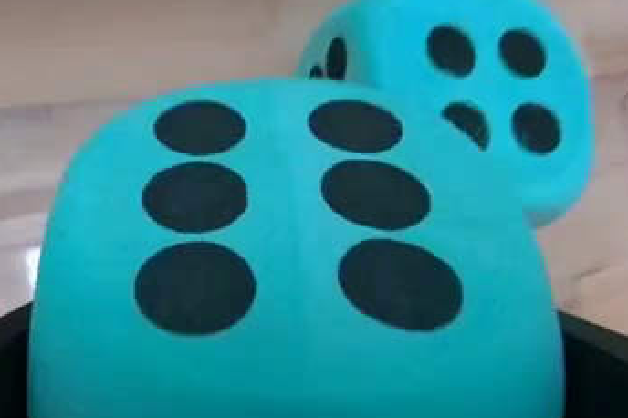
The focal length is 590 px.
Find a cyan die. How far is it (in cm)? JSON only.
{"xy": [285, 256], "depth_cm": 7.9}
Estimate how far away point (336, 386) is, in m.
0.072
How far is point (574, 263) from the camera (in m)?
0.276
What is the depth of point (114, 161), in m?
0.094
